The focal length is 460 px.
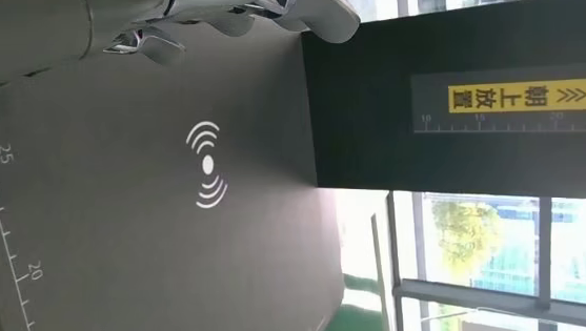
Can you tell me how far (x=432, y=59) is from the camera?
14.50 inches

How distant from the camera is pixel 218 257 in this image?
0.30 meters

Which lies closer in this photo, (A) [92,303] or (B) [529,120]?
(A) [92,303]

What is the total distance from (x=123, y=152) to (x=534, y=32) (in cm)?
29.4

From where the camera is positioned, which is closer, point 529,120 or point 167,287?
point 167,287

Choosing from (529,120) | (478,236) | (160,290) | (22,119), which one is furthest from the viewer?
(478,236)

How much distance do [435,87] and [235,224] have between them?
7.64 inches

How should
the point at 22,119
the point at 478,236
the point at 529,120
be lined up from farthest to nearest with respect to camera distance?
1. the point at 478,236
2. the point at 529,120
3. the point at 22,119

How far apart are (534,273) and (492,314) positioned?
0.41 metres

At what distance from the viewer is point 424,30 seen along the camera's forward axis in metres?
0.36

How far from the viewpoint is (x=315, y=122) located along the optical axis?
0.42m

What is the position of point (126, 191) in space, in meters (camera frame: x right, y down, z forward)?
(-0.084, 0.013, 0.221)

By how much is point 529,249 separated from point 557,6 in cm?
335.1

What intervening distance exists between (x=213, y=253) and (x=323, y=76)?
197mm

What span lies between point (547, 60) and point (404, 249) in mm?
3531

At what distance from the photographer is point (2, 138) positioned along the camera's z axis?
0.16 metres

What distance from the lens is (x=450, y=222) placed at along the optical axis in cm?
353.5

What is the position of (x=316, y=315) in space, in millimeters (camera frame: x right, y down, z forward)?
(20, 143, 446)

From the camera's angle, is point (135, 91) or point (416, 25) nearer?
point (135, 91)

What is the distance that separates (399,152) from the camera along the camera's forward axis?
1.318 ft

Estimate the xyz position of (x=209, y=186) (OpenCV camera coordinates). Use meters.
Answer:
(-0.053, 0.013, 0.285)

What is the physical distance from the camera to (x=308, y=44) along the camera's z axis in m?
0.41

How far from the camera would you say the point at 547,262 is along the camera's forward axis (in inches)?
126.86
